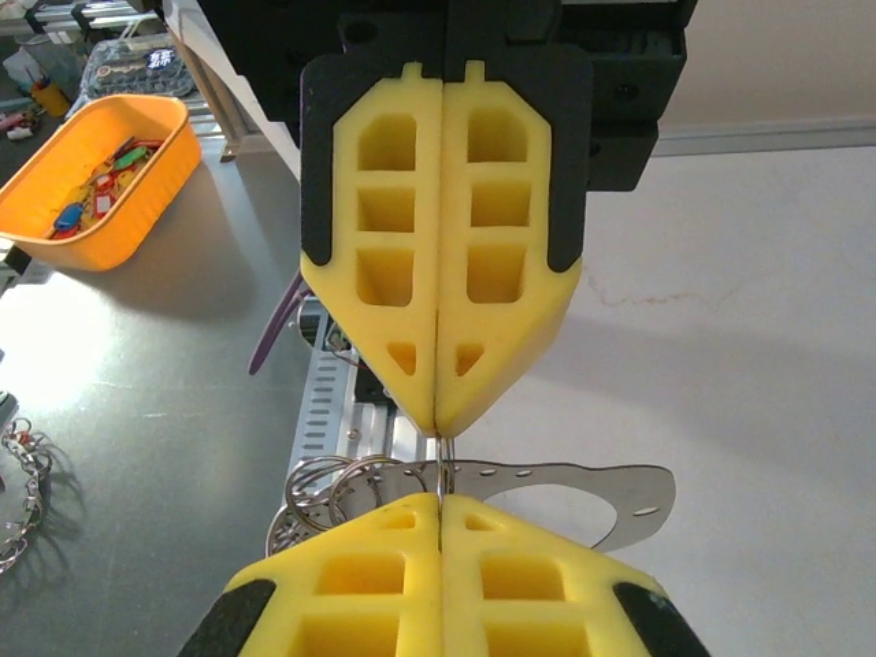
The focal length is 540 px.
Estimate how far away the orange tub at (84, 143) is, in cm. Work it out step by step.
Real span ~ 24.5 cm
Edge pixels: (33, 256), (181, 102)
Apparent span = sqrt((181 - 33)**2 + (256 - 102)**2) = 214 px
Distance from the camera = focal length * real span / apparent span = 540 * 24.5 / 214 = 61.8 cm
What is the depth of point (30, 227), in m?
0.619
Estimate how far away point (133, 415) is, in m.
0.502
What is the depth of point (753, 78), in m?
0.634
